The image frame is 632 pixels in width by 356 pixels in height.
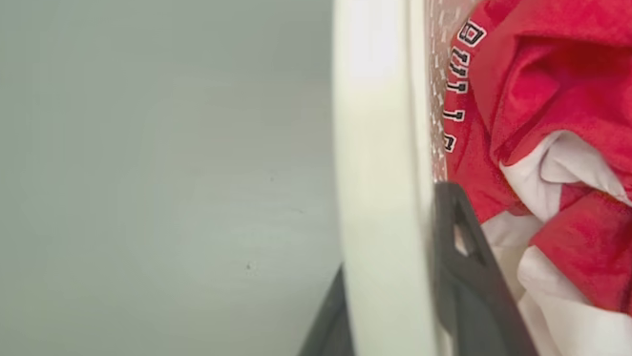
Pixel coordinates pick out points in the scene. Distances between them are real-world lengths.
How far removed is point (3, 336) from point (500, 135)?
10.17 inches

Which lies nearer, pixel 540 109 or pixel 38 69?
pixel 540 109

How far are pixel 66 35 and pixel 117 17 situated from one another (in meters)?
0.028

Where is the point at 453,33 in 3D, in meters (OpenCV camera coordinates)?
(0.051, -0.054, 0.167)

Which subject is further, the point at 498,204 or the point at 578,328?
the point at 498,204

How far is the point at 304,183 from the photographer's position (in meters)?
0.247

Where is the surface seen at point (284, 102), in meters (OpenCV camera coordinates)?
(-0.015, -0.039, 0.253)

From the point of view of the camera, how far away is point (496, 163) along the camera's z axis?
158 millimetres

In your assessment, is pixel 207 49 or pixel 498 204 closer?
pixel 498 204

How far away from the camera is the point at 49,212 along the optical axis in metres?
0.263

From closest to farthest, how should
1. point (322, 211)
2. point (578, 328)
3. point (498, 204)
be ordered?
point (578, 328)
point (498, 204)
point (322, 211)

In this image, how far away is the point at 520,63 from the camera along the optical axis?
14.2cm

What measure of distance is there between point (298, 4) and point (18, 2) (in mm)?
149

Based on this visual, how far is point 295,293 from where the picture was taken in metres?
0.242

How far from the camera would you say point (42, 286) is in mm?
259

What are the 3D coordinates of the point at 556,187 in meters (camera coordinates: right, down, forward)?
(0.086, 0.003, 0.154)

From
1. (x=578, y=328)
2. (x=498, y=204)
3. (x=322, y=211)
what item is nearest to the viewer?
(x=578, y=328)

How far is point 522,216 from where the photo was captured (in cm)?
16.5

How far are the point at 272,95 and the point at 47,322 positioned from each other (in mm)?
158

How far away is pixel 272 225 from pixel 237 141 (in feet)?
0.156

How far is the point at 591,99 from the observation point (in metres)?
0.137

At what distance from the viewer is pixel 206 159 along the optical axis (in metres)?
0.256

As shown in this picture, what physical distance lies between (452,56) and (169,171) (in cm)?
15.8
